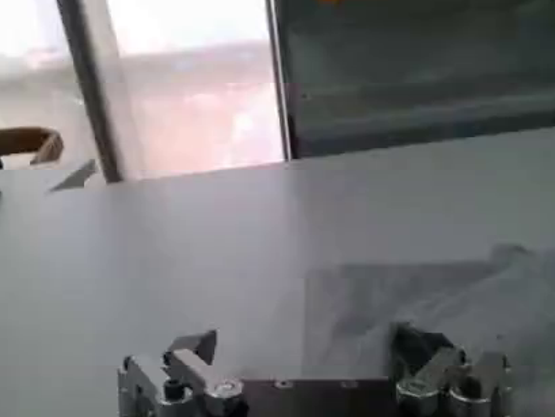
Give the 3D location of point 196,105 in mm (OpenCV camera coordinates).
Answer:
(-300, -379, 1674)

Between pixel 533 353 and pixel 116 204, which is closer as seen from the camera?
pixel 533 353

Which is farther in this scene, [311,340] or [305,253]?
[305,253]

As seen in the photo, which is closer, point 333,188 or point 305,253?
point 305,253

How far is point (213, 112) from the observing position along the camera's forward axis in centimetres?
167.6

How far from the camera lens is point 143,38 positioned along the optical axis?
5.290 feet

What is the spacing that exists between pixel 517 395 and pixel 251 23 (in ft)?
5.094

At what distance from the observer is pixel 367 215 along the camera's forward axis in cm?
40.5

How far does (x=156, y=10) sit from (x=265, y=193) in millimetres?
1328

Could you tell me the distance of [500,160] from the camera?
501mm

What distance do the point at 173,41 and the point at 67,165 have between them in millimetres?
998

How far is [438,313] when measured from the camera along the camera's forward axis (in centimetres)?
25.8

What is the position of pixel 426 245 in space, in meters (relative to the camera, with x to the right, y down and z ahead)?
(0.113, 0.028, 0.338)

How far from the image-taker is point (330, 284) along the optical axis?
0.995 feet

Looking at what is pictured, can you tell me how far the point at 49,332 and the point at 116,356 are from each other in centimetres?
6.5

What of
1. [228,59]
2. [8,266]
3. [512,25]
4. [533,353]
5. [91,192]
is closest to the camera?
[533,353]

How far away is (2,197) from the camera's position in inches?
24.25

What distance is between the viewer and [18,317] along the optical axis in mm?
311

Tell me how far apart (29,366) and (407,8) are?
142.9 cm

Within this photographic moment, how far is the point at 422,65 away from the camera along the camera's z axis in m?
1.442

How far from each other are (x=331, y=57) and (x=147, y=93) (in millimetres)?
701

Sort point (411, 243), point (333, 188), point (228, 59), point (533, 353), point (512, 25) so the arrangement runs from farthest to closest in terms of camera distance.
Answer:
point (228, 59) > point (512, 25) > point (333, 188) > point (411, 243) > point (533, 353)

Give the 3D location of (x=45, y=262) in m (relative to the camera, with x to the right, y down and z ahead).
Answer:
(-0.205, 0.048, 0.393)
